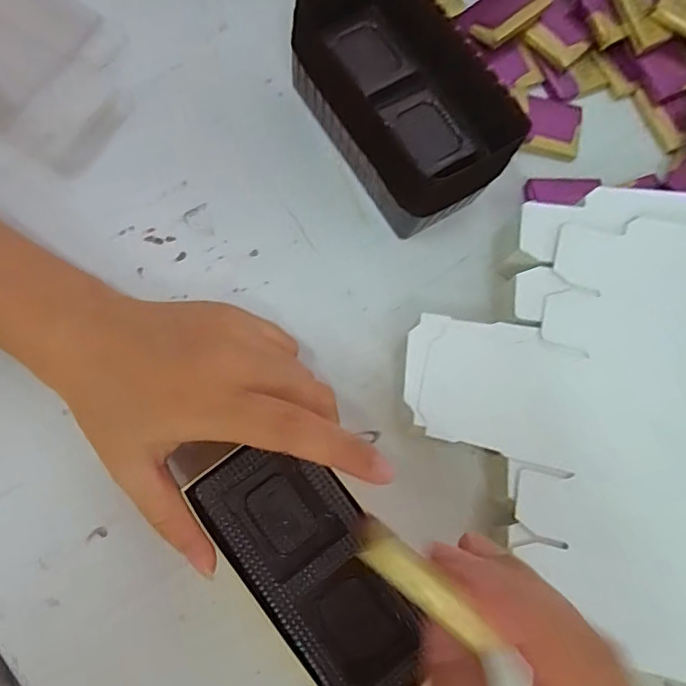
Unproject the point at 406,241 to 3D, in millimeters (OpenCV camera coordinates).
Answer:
(30, -50, 290)

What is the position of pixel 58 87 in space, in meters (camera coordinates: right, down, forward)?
(-0.150, -0.133, 0.279)

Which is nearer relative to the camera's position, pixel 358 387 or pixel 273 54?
pixel 358 387

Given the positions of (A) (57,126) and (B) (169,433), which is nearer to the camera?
(B) (169,433)

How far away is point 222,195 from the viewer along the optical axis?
279mm

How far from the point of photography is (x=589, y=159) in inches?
12.59

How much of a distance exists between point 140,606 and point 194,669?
0.036m

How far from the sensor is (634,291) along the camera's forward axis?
0.878ft

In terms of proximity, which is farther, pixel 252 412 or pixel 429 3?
pixel 429 3

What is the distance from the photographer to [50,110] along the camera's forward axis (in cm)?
27.4

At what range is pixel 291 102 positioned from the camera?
0.303 meters

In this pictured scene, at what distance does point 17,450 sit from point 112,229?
0.116 meters

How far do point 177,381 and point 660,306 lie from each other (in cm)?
21.7

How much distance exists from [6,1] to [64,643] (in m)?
0.328

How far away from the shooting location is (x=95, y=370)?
200mm

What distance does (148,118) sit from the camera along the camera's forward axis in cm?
28.9

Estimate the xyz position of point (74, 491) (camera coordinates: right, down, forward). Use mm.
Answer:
(-121, 67, 223)

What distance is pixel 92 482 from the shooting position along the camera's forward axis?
0.226 meters

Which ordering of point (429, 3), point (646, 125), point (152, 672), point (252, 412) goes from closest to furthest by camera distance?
point (252, 412) → point (152, 672) → point (429, 3) → point (646, 125)

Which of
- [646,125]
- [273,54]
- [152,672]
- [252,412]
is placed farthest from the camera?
[646,125]

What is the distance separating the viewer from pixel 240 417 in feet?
0.608

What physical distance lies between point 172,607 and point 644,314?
0.248 meters
